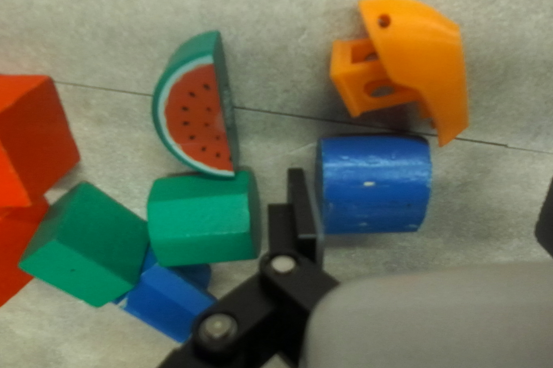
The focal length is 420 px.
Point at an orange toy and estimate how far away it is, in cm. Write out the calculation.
Pixel: (399, 66)
Opposite edges: (334, 41), (465, 85)
Apparent size = √((465 − 334)² + (85 − 41)²) = 138 px
Physical size ≈ 4.5 cm
Depth = focal length × physical size ÷ apparent size = 420 × 4.5 ÷ 138 = 13.7 cm
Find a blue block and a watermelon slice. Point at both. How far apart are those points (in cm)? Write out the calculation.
Blue block: pixel (372, 167), depth ≈ 15.5 cm
Watermelon slice: pixel (191, 102), depth ≈ 14.4 cm
Gap across the image ≈ 6.8 cm
Depth gap = 15.5 − 14.4 = 1.1 cm
Straight-line distance = √(gap across the image² + depth gap²) = √(6.8² + 1.1²) = 6.9 cm
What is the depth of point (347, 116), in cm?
17.1
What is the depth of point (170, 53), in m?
0.154
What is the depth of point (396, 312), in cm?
7.4
